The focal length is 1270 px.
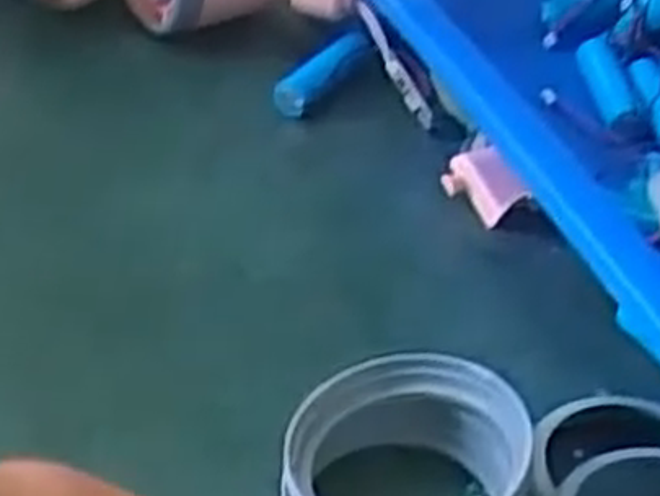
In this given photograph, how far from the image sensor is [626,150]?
43.8 centimetres

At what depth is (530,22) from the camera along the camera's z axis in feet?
1.630

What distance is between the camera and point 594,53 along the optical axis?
48.7cm

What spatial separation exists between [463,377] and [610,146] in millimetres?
148

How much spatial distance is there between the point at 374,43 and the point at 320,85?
28mm

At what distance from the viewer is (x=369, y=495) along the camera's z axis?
353 mm

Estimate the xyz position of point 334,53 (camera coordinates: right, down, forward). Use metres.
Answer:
(0.002, -0.075, 0.487)

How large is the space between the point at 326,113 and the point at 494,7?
7.8cm

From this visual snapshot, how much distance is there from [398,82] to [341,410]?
173 millimetres

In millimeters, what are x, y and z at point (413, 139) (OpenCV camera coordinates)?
(30, -40, 465)

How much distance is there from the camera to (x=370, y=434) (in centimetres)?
34.1

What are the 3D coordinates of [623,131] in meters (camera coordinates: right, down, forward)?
(0.100, -0.040, 0.441)

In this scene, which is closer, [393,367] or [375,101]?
[393,367]

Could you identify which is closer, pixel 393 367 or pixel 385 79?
pixel 393 367

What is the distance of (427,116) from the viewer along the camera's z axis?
47.1 cm

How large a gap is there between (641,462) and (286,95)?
197 millimetres

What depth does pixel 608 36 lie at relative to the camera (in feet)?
1.599

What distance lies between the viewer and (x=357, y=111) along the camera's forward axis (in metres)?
0.478

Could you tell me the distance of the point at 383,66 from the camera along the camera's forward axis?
47.8cm
